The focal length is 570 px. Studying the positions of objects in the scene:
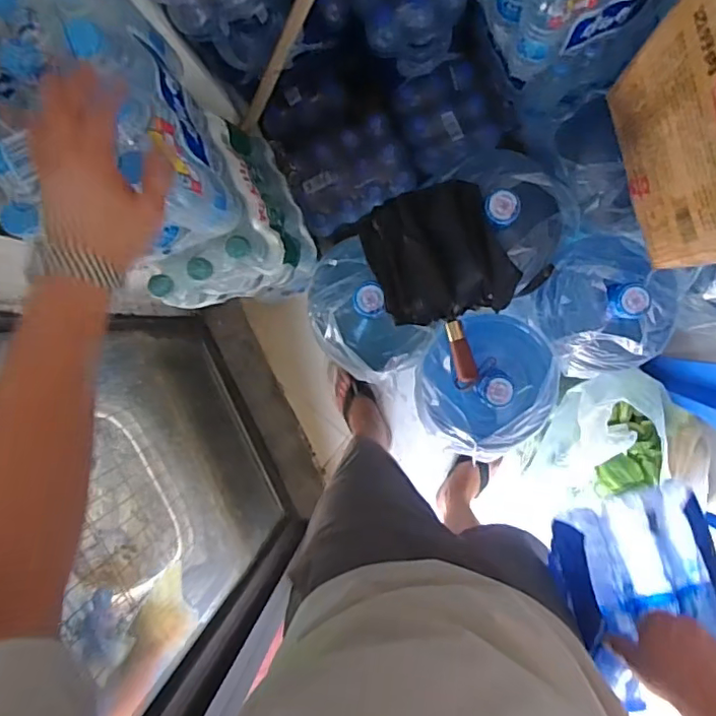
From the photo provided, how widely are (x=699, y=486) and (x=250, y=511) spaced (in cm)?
98.3

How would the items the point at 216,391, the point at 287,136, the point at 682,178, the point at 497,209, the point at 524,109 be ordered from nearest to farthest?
the point at 682,178 → the point at 497,209 → the point at 524,109 → the point at 287,136 → the point at 216,391

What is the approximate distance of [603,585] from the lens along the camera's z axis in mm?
646

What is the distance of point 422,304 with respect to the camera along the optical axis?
91.6cm

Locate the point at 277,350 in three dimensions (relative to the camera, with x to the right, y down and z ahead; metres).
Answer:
(-0.191, -0.019, 1.414)

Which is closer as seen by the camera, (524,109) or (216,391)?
(524,109)

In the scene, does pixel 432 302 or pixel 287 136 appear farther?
pixel 287 136

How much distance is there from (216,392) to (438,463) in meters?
0.554

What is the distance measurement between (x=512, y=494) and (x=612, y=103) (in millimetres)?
821

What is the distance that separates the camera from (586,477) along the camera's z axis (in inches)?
46.03

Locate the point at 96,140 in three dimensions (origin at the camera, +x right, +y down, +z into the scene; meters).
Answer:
(-0.193, -0.163, 0.442)

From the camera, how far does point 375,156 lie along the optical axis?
1156mm

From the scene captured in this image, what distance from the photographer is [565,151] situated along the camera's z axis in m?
1.018

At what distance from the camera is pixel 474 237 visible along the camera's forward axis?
0.911 m

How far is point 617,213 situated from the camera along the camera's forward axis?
3.222 ft

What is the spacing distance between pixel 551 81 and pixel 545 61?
9.8 centimetres

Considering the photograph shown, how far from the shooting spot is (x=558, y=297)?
3.253 feet

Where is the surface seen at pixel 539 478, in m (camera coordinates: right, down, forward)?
(0.404, 0.265, 1.226)

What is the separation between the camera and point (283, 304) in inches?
54.19

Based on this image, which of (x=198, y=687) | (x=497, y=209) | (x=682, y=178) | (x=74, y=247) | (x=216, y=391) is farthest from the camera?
(x=216, y=391)

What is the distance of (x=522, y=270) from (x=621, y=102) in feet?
0.988

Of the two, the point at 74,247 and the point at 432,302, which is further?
the point at 432,302

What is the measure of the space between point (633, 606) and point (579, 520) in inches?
4.41
